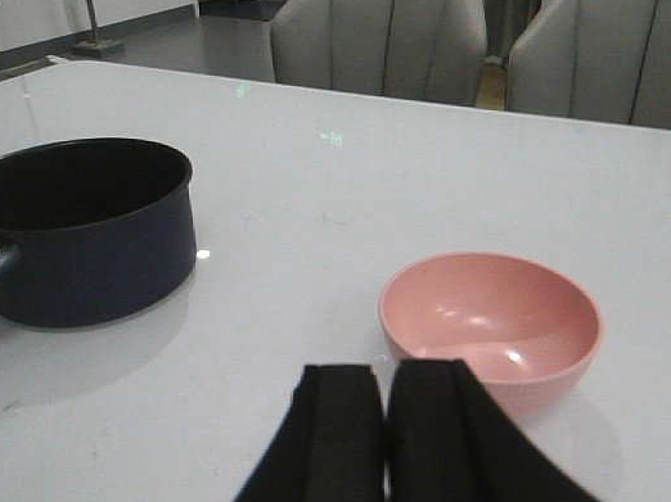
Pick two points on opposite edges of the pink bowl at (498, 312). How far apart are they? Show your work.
Actual size ≈ 13.6 cm
Opposite edges: (396, 276), (585, 369)
Apparent size = sqrt((585 - 396)^2 + (369 - 276)^2) = 211 px
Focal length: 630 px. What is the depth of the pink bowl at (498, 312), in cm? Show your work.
Distance = focal length * actual size / apparent size = 630 * 13.6 / 211 = 40.6 cm
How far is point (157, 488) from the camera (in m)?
0.34
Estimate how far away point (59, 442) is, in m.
0.37
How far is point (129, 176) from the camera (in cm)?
56.7
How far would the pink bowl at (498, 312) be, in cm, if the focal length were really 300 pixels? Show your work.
Distance = focal length * actual size / apparent size = 300 * 13.6 / 211 = 19.3 cm
